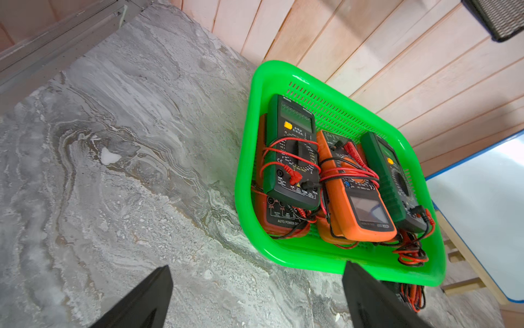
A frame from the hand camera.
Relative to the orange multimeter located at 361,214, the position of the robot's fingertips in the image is lower.
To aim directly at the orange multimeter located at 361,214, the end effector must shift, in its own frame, down.
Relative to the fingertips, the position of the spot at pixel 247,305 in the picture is lower.
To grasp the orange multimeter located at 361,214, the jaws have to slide right.
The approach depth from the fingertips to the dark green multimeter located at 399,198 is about 16.4 centimetres.
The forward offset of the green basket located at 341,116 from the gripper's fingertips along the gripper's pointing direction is 28.1 centimetres.
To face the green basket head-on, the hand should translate 15.5 centimetres to the right and 1.3 centimetres up.
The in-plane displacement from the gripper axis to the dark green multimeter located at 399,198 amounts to 21.4 centimetres to the right and 7.6 centimetres down.
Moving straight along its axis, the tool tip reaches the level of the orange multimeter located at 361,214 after 11.8 centimetres.
